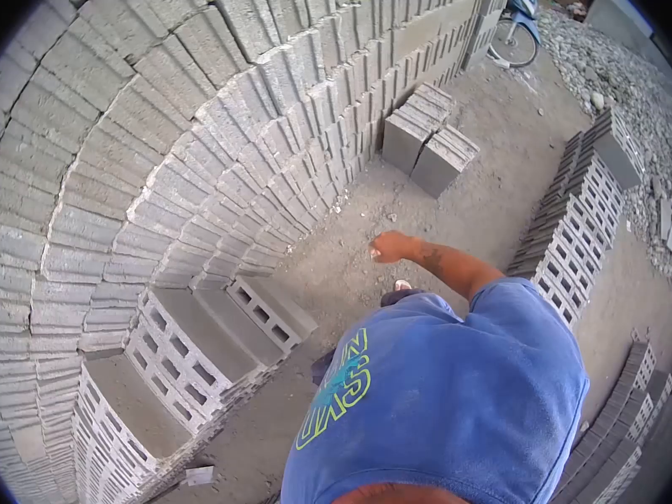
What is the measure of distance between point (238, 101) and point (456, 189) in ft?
4.222

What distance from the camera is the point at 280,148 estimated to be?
2.602 ft

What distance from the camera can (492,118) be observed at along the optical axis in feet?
4.488

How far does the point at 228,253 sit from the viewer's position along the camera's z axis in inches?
37.69

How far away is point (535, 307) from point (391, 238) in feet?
1.361

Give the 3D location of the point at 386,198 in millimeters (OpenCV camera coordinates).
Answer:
(287, -305, 1424)

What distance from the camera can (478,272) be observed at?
0.360 metres

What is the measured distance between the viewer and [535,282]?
2.803ft

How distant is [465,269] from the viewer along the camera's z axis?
1.245 feet

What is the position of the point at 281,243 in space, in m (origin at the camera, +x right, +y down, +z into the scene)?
(-0.289, -0.046, 1.354)

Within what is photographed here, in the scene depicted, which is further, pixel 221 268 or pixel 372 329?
pixel 221 268

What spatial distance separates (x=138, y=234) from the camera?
1.814ft

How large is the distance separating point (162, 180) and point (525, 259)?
1.502m

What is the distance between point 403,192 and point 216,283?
3.587 ft

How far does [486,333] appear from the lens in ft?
0.558

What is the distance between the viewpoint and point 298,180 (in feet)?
3.301

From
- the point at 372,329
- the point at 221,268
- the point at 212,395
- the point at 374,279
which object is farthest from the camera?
the point at 374,279

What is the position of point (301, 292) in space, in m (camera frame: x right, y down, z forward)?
(-0.191, 0.224, 1.417)

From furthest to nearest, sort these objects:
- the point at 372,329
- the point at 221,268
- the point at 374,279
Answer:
the point at 374,279 > the point at 221,268 > the point at 372,329

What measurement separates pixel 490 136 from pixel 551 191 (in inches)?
21.30

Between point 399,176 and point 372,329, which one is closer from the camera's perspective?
point 372,329

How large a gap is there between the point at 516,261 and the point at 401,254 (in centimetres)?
102.6
